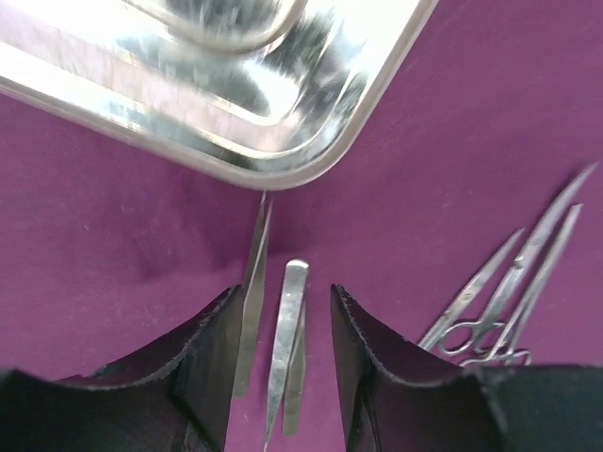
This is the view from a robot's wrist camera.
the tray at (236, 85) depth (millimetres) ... 129
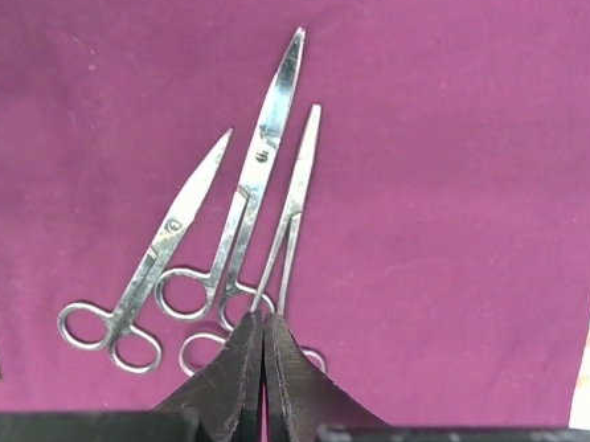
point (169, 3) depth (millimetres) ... 181
